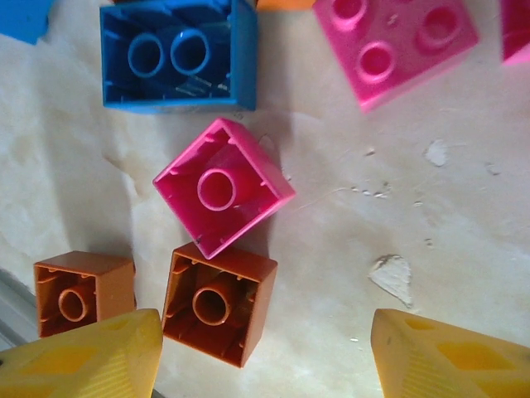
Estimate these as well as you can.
Input: To get the tool pointing straight at the blue brick at column 177, row 55, which way do I go and by how much? Use m.
Output: 0.028 metres to the left / 0.070 metres up
Input: how far is the hand from the pink lego at column 224, row 186 at the finger tips
Use m.
Output: 0.045 metres
Input: Shift the hand to face the pink brick at column 514, row 25: how much over and up or down? Use m.
Output: 0.067 metres to the right / 0.078 metres up
Input: For this image, determine the depth of the blue brick at column 177, row 55. Use m.
Output: 0.100 metres
